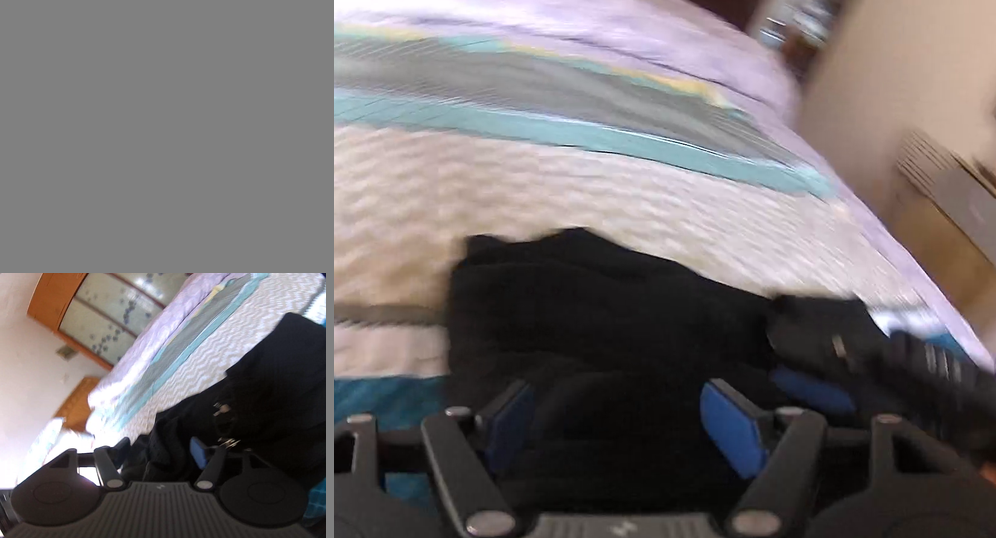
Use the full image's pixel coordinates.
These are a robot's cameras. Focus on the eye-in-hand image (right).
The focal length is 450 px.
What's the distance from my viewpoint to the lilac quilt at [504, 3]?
about 86.1 cm

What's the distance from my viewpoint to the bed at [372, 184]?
about 33.2 cm

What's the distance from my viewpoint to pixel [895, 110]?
about 174.4 cm

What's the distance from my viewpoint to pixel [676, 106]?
about 82.3 cm

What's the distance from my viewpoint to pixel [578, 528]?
about 5.6 cm

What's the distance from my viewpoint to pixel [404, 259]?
about 28.9 cm

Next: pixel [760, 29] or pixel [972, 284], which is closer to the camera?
pixel [972, 284]

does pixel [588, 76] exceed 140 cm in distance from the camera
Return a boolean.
false

